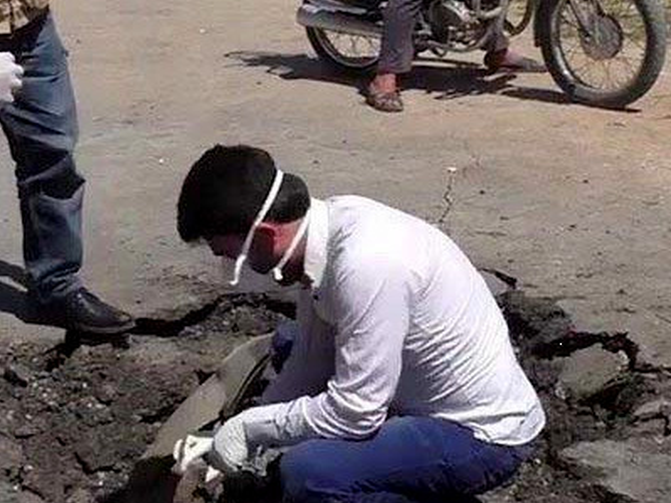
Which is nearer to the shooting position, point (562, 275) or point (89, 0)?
point (562, 275)

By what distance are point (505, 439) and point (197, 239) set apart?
0.88 metres

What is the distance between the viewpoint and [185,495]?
12.4 ft

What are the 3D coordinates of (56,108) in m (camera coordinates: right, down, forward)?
(-0.84, -0.43, 4.86)

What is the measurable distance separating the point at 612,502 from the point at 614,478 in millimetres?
119

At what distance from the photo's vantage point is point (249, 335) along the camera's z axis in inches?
203

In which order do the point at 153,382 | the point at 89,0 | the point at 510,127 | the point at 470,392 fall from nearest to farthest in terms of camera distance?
the point at 470,392 → the point at 153,382 → the point at 510,127 → the point at 89,0

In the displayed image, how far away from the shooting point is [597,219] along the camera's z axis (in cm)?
613

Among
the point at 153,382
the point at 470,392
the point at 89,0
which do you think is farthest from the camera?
the point at 89,0

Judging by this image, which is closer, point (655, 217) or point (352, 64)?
point (655, 217)

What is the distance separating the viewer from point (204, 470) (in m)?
3.79

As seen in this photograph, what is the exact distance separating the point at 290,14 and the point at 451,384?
8.31 m

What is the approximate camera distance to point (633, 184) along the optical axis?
21.7 feet

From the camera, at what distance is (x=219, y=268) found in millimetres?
3664

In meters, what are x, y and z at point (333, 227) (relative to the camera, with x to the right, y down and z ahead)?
(0.00, -0.05, 3.56)

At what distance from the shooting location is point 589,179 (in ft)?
22.0

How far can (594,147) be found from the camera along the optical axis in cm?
727

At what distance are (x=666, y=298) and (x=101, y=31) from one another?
6.48m

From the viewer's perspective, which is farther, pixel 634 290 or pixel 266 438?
pixel 634 290

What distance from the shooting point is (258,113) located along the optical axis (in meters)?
8.17

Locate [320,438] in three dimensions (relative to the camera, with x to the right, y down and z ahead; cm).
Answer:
(-3, 43, 370)

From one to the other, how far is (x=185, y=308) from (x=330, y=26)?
12.7 feet

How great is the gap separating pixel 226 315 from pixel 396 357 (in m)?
1.81
